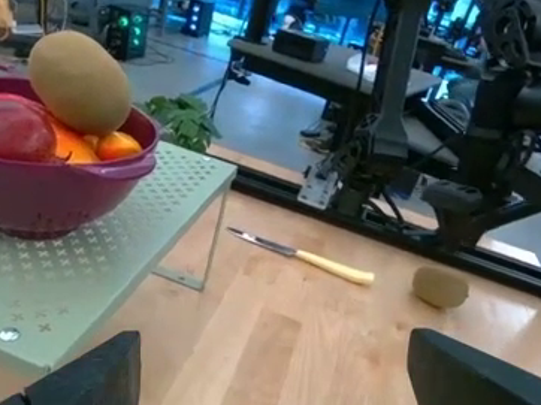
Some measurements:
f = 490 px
left or right from the gripper to the purple bowl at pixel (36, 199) - left
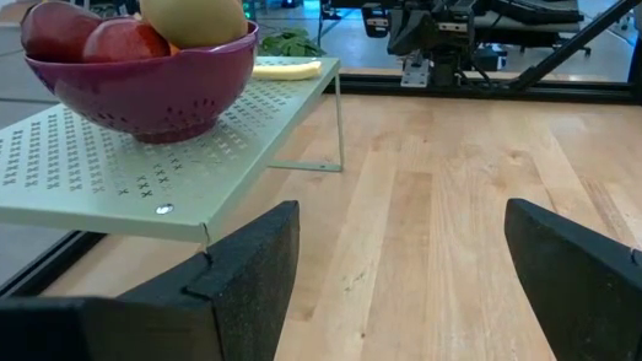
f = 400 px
left or right from the gripper to the purple bowl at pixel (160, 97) - left
